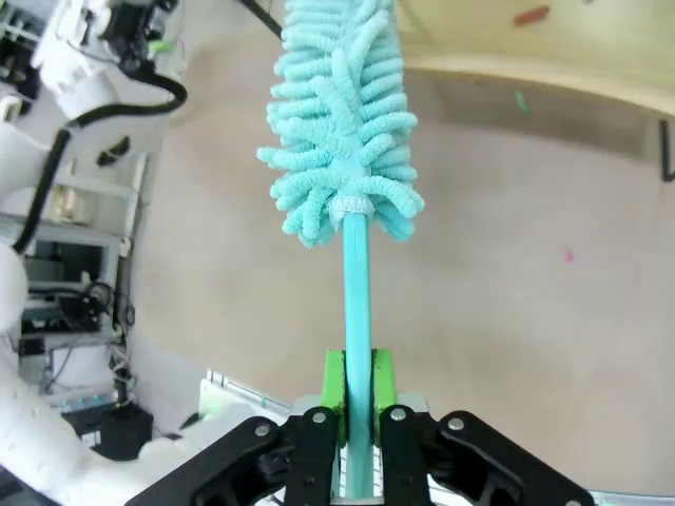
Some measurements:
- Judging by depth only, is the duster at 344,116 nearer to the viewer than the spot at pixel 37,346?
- yep
